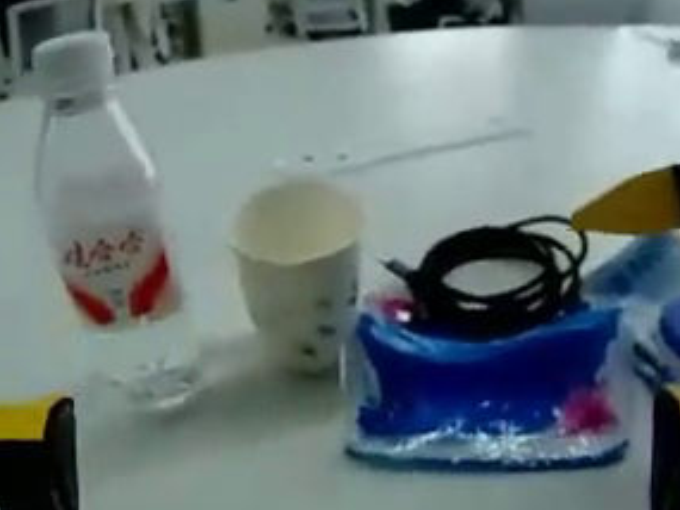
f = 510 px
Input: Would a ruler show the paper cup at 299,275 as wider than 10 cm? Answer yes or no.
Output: no
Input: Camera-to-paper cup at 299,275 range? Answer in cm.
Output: 20.8 cm
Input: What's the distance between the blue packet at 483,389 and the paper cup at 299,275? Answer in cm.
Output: 10.3 cm
